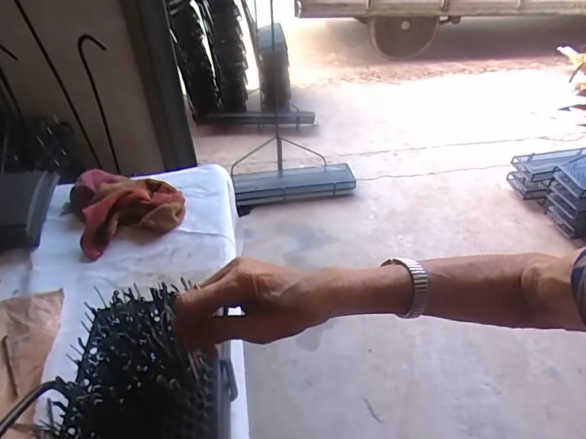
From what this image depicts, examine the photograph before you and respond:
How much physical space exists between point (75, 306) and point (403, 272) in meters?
0.468

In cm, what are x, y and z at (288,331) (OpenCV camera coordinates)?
(-0.4, 9.3, 32.6)

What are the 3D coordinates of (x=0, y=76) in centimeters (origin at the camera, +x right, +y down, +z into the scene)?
(-69.4, -33.9, 93.9)

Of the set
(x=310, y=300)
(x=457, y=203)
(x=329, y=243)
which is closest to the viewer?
(x=310, y=300)

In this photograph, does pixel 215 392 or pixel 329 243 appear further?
pixel 329 243

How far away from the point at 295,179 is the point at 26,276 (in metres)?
1.353

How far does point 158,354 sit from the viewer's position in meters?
0.373

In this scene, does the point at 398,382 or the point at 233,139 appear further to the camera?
the point at 233,139

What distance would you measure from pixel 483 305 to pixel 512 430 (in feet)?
2.808

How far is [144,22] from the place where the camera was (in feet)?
4.122

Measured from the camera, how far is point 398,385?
3.762 feet

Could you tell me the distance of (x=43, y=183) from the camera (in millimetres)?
727

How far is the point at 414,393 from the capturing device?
1.137 metres

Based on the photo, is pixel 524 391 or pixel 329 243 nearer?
pixel 524 391

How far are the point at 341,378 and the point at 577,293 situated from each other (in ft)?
3.105

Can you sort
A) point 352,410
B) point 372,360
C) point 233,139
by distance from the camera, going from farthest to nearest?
point 233,139
point 372,360
point 352,410

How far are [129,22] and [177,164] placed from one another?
1.859 ft

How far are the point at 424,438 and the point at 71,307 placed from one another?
884 mm

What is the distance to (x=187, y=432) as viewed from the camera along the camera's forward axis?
351 mm

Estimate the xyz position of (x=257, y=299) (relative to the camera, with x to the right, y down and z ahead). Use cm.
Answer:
(-2.8, 6.2, 30.9)

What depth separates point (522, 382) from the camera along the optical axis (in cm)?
111.8

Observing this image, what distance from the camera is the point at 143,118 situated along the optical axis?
1469mm

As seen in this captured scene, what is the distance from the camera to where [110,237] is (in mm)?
676
